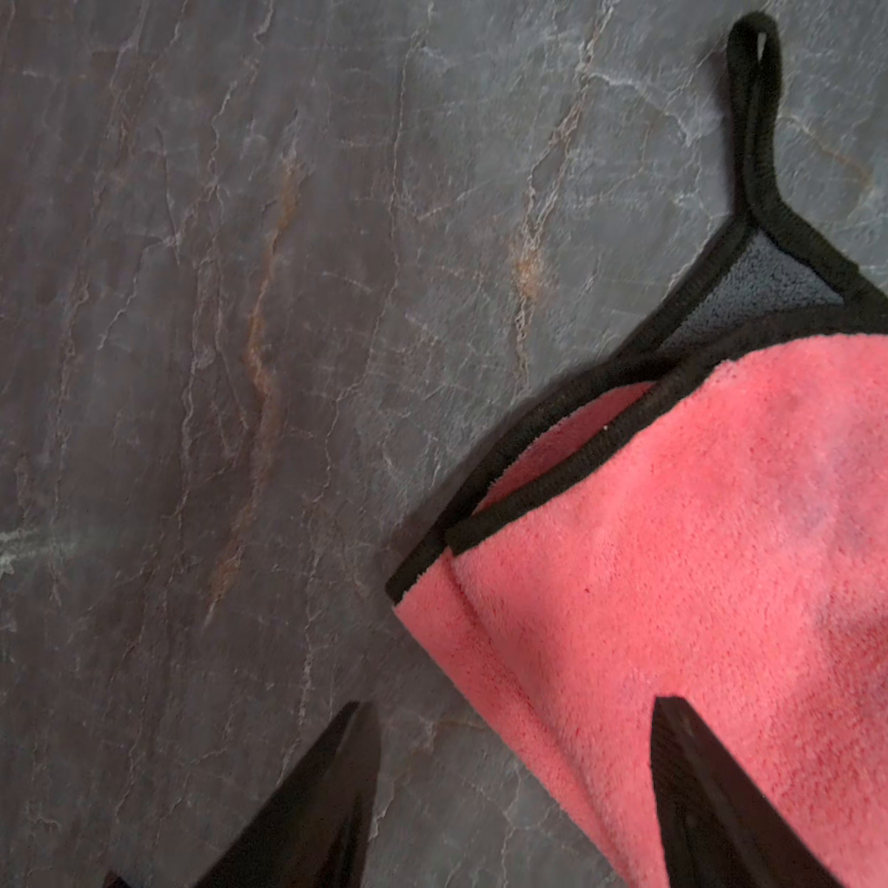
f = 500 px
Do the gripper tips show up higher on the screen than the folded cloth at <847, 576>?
No.

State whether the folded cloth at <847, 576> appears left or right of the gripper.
Right.

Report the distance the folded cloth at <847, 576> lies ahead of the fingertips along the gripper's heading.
4.4 cm.

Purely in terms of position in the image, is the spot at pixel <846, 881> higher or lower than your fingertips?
Lower.

